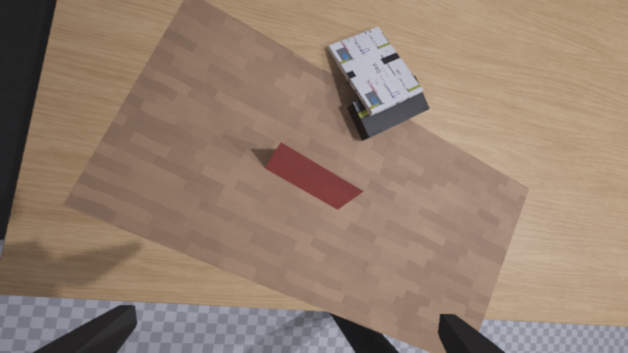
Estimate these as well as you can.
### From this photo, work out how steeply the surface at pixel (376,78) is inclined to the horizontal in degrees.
Roughly 17 degrees

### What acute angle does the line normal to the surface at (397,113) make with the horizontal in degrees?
Roughly 90 degrees

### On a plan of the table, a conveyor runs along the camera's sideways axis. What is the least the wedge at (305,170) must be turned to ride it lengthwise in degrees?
Roughly 29 degrees

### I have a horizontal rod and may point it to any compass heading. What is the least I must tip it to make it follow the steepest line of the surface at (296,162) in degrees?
Roughly 62 degrees

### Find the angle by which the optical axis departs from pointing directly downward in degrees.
Roughly 13 degrees

